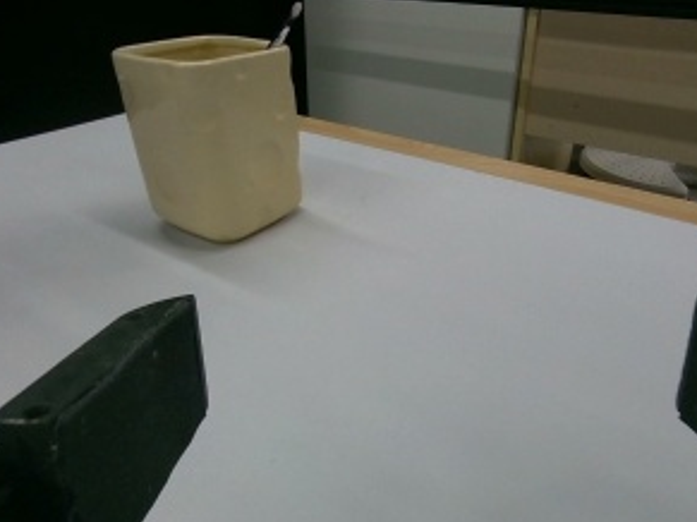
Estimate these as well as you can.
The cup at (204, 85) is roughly 9.8 cm across.
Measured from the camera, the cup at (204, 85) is 27.1 cm away.
